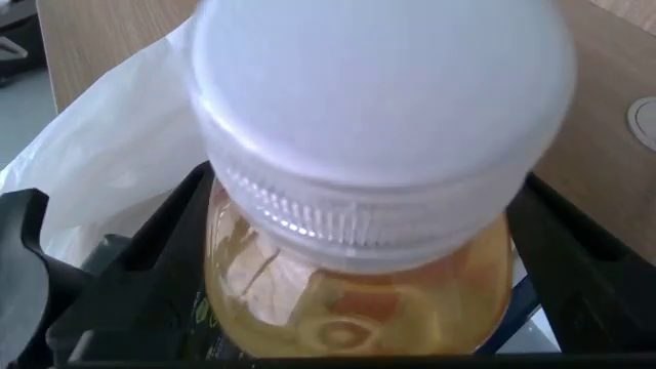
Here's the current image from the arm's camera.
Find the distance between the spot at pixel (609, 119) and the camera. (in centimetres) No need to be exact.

Roughly 26 centimeters

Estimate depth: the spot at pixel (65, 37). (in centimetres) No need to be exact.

Roughly 36 centimeters

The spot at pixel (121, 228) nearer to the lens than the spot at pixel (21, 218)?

No

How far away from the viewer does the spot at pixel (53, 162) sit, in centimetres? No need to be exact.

Roughly 19 centimeters

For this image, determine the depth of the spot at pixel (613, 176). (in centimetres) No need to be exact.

Roughly 23 centimeters

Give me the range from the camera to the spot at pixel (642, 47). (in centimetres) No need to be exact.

Roughly 29 centimeters

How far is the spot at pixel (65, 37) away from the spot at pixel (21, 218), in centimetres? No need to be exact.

Roughly 39 centimeters

